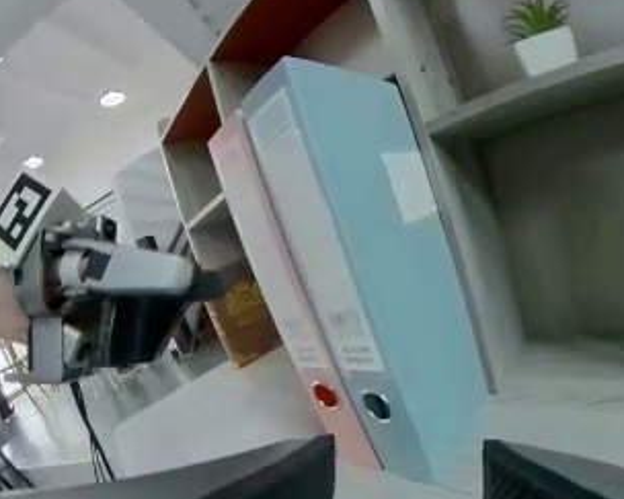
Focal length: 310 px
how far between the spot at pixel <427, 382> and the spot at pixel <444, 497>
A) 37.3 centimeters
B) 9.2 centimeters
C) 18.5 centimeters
B)

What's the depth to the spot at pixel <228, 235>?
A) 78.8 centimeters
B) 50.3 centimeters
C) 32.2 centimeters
A)

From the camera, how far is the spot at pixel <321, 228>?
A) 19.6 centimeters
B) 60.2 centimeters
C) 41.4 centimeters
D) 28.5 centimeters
A)

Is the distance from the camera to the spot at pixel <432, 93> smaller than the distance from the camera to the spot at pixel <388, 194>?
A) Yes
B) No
B)

